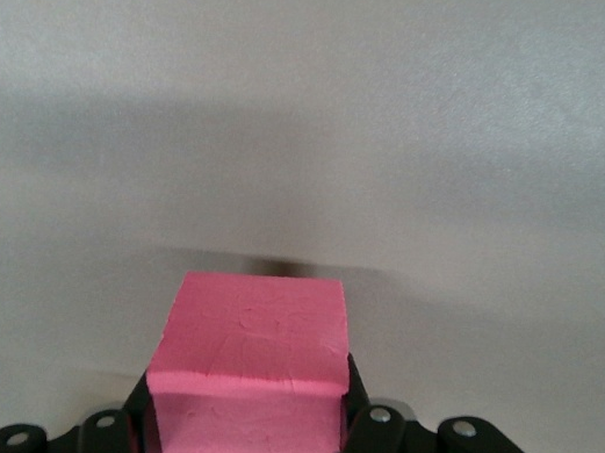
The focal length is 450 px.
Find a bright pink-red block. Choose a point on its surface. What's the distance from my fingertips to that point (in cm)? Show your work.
Where the fingertips would meet: pixel (253, 373), depth ≈ 16.4 cm
Bright pink-red block: pixel (250, 379), depth ≈ 12.4 cm
Forward = object depth − fingertip depth = 12.4 − 16.4 = -4.0 cm
Right of the fingertips ≈ 0.2 cm
Down from the fingertips ≈ -1.3 cm
Straight-line distance = √(forward² + right² + down²) = √((-4.0)² + 0.2² + (-1.3)²) = 4.2 cm
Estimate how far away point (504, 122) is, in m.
0.192
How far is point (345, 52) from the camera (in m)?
0.193
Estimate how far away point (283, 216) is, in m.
0.209
